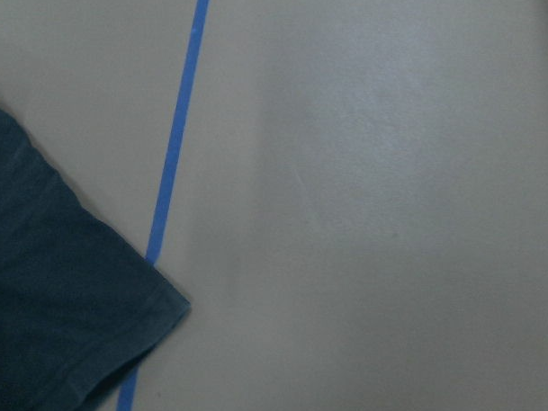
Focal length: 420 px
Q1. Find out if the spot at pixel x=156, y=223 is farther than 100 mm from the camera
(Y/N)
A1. Y.

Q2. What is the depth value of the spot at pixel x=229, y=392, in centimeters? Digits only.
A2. 23.5

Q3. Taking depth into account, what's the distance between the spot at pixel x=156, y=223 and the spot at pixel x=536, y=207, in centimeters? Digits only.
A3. 23.1

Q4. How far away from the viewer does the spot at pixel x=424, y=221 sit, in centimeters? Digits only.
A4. 24.5

